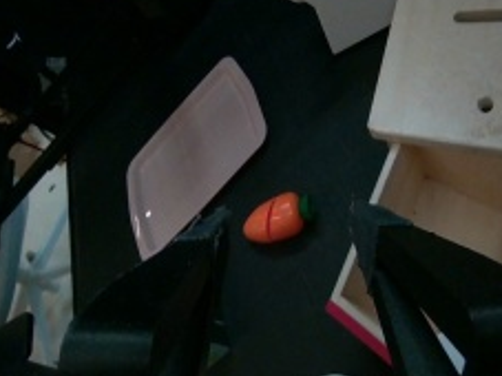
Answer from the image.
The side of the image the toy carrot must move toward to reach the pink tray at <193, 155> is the left.
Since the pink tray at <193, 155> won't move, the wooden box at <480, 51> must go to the left in the image to meet it.
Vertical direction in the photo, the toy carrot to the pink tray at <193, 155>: up.
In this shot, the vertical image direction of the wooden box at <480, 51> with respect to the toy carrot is up.
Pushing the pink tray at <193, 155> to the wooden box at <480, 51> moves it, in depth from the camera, closer
